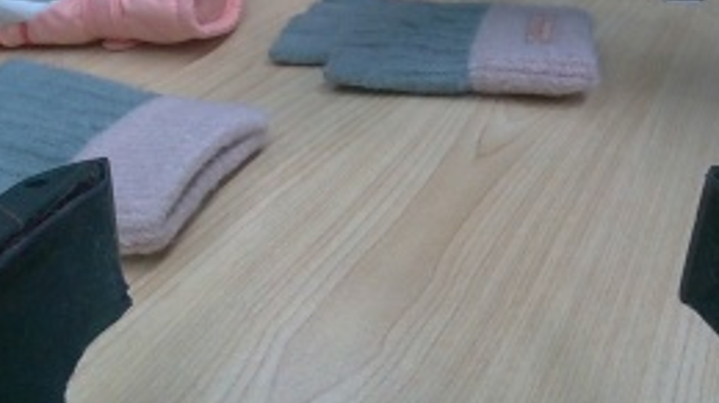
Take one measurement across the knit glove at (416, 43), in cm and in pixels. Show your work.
True size ≈ 15.4 cm
Edge pixels: (282, 31), (596, 60)
Size in pixels = sqrt((596 - 282)^2 + (60 - 31)^2) = 315 px
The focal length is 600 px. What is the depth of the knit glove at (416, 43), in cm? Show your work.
Depth = focal length * true size / size in pixels = 600 * 15.4 / 315 = 29.3 cm
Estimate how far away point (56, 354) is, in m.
0.076
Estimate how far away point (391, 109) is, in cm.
26.2
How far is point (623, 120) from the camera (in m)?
0.250
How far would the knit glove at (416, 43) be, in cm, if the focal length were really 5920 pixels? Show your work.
Depth = focal length * true size / size in pixels = 5920 * 15.4 / 315 = 289.4 cm
